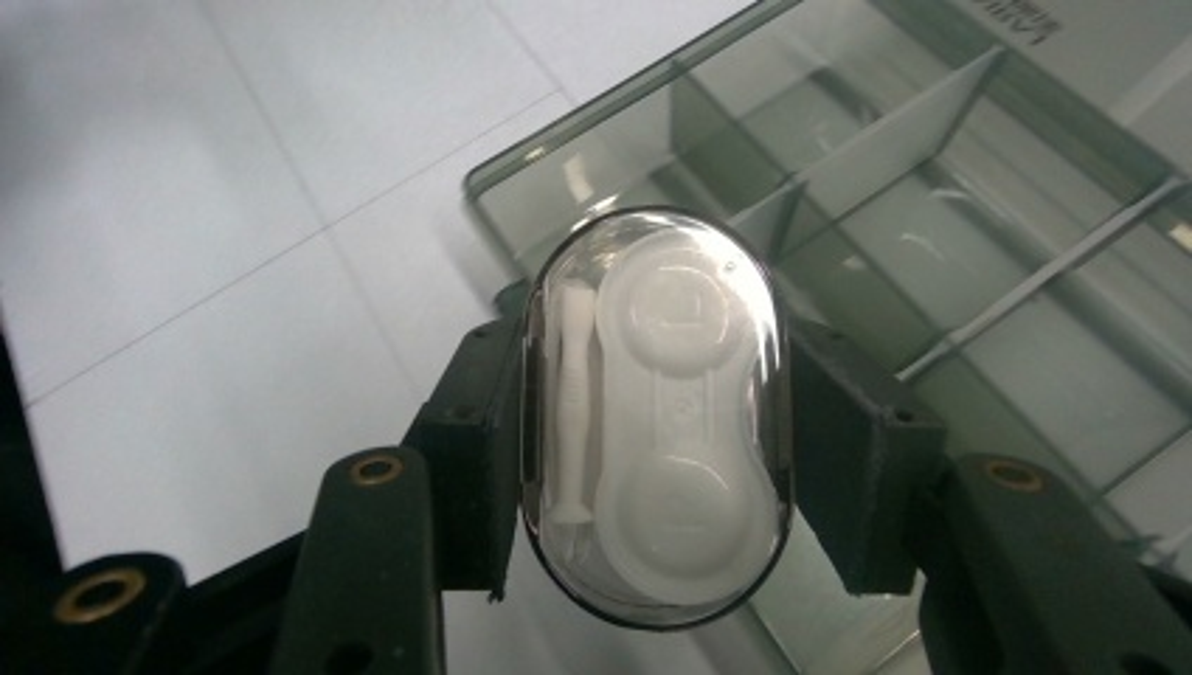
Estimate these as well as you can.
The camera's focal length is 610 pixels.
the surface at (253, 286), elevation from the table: 0 cm.
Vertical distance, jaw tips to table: 6 cm.
